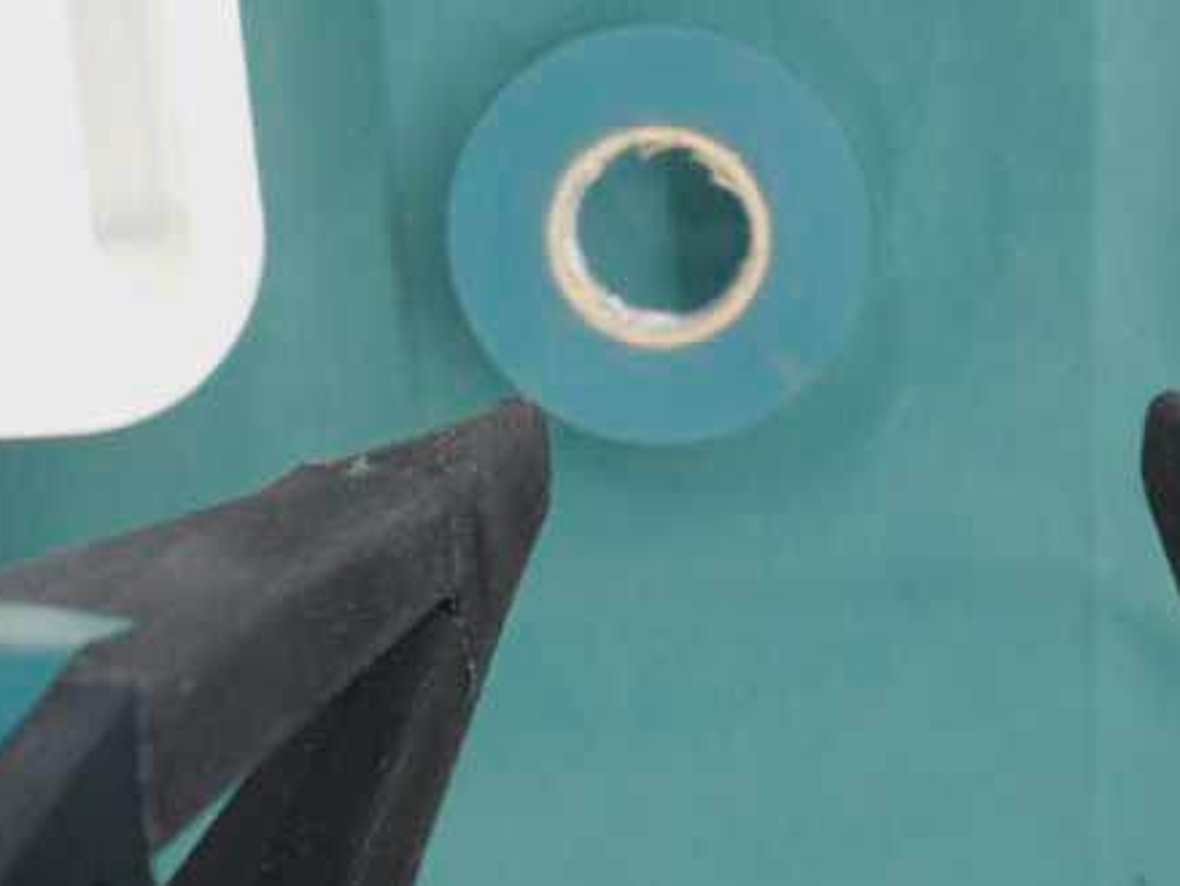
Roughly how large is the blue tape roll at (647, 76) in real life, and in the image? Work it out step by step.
Physical size: about 7.1 cm
Opposite edges: (658, 28), (658, 443)
Size in the image = 443 - 28 = 415 px
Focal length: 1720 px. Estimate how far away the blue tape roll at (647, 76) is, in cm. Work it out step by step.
Depth = focal length * physical size / size in the image = 1720 * 7.1 / 415 = 29.4 cm
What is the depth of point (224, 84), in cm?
26.3
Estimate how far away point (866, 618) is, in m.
0.322
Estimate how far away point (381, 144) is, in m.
0.305
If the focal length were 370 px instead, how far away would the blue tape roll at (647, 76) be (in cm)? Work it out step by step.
Depth = focal length * physical size / size in the image = 370 * 7.1 / 415 = 6.3 cm
